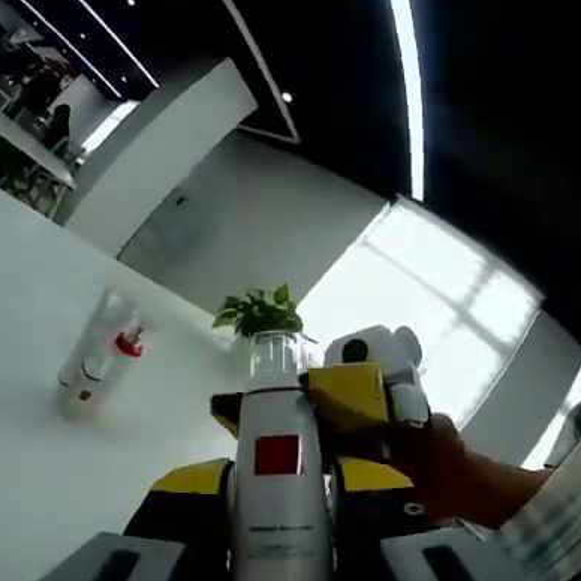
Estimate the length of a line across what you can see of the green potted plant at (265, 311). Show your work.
True size ≈ 33.2 cm
Edge pixels: (216, 317), (295, 308)
Size in pixels = √((295 - 216)² + (317 - 308)²) = 80 px
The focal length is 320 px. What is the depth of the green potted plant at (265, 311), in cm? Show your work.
Depth = focal length · true size / size in pixels = 320 · 33.2 / 80 = 132.8 cm
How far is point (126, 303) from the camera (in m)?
0.360
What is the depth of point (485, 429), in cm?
204.2
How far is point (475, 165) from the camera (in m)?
1.886
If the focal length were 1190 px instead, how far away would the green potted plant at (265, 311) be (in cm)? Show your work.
Depth = focal length · true size / size in pixels = 1190 · 33.2 / 80 = 493.9 cm
